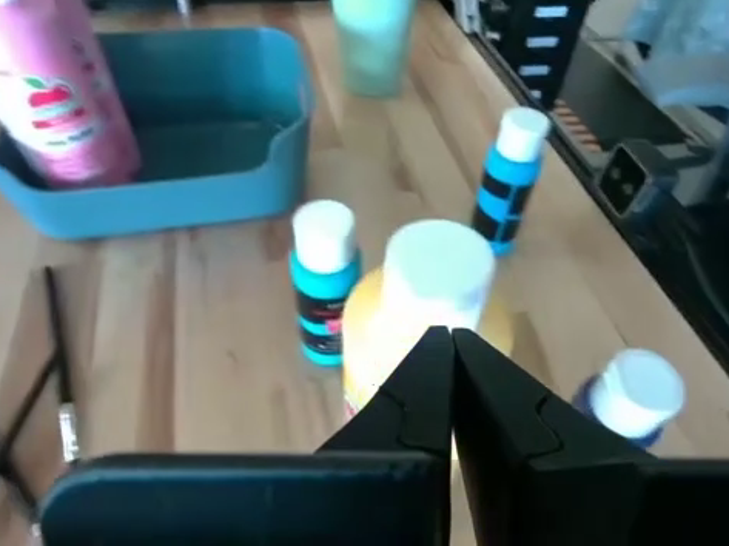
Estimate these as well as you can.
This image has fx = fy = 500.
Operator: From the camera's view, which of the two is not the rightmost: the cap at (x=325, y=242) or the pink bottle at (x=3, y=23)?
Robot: The pink bottle
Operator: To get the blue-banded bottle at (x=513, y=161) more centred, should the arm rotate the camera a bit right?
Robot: Yes
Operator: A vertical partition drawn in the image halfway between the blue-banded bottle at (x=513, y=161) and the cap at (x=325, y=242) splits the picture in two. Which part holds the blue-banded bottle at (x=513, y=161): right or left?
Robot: Right
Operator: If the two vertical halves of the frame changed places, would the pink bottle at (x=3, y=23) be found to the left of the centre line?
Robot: No
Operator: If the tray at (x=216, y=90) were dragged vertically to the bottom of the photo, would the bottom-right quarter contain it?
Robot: No
